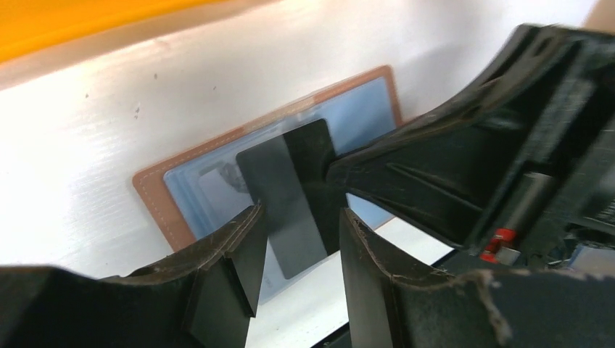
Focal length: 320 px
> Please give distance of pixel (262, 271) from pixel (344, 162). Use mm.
About 71mm.
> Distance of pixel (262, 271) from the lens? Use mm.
About 136mm.
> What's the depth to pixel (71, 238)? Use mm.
About 140mm.
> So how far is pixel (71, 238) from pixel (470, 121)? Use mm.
About 183mm.
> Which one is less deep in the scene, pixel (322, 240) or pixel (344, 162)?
Pixel (344, 162).
